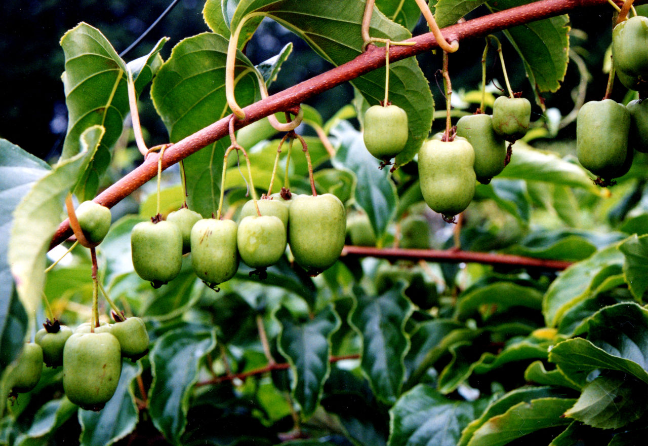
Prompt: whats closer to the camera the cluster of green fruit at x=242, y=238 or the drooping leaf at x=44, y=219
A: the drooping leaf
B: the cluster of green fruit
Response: A: the drooping leaf

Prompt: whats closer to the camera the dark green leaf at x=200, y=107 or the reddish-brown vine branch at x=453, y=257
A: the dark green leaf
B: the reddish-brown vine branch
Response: A: the dark green leaf

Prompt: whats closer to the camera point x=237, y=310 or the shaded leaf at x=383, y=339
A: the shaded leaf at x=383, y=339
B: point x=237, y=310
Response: A: the shaded leaf at x=383, y=339

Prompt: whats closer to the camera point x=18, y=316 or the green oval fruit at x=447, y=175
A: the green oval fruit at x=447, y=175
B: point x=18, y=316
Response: B: point x=18, y=316

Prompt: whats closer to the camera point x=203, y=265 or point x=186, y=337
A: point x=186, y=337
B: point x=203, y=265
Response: B: point x=203, y=265

